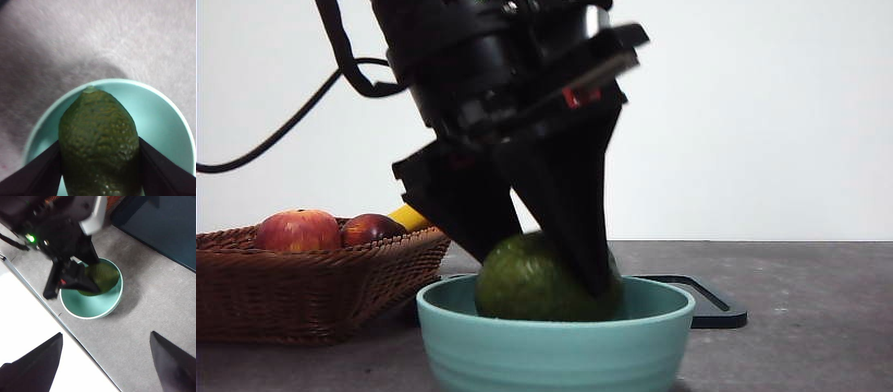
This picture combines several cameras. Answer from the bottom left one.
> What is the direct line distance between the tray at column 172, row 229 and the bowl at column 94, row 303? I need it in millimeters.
220mm or so.
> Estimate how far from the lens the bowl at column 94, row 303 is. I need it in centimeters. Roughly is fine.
Roughly 37cm from the viewpoint.
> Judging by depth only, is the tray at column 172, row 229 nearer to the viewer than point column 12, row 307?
yes
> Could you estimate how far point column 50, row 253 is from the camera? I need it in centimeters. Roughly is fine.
About 23cm.
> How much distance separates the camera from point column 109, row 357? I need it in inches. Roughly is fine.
Approximately 13in.
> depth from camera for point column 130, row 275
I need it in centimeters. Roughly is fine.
That's 37cm.
